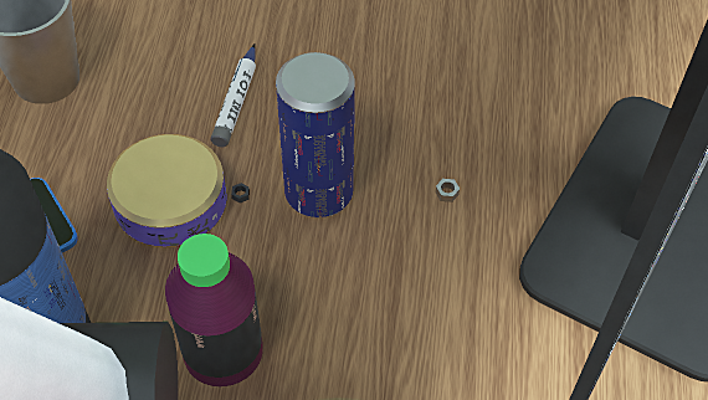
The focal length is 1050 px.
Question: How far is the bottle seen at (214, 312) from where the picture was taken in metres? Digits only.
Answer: 0.645

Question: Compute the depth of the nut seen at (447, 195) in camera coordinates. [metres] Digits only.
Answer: 0.804

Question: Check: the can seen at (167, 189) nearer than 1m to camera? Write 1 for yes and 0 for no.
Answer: 1

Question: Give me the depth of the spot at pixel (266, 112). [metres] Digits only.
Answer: 0.860

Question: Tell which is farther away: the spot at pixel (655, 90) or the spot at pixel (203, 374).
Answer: spot at pixel (655, 90)

